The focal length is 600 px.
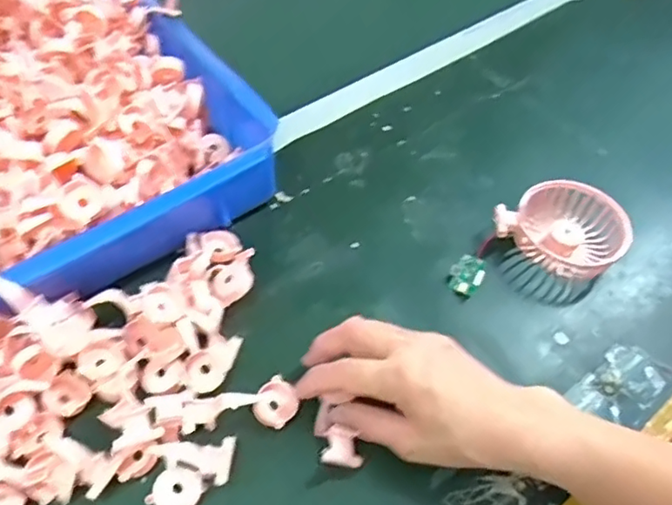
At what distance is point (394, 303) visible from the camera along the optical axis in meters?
0.468

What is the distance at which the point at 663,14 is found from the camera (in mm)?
889

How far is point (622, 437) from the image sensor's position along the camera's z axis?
1.202 feet

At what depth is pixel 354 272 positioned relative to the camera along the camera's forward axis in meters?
0.485

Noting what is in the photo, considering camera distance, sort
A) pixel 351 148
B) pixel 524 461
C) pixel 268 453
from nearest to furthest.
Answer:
1. pixel 524 461
2. pixel 268 453
3. pixel 351 148

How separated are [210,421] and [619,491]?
25.8 cm

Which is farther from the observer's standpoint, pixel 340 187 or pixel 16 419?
pixel 340 187

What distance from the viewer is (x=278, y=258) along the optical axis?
49.2 cm

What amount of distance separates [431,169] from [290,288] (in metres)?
0.188

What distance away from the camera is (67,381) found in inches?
16.26

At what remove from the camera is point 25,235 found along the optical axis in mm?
410

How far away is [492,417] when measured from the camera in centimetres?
35.3

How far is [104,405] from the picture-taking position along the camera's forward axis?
1.345 feet

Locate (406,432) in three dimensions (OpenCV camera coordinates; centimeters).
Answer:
(4.4, 11.3, 37.3)

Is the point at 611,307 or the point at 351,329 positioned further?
the point at 611,307

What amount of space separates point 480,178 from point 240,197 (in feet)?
0.757

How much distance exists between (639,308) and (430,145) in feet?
0.776

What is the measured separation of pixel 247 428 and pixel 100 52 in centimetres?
33.1

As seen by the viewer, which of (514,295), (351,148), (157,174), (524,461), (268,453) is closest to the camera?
(524,461)

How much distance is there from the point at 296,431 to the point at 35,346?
0.594 ft

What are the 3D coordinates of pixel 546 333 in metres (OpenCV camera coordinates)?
(0.164, 0.063, 0.466)

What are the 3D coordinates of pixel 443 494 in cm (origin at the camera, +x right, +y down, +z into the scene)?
(7.1, 15.9, 39.2)

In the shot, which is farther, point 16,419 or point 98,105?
point 98,105
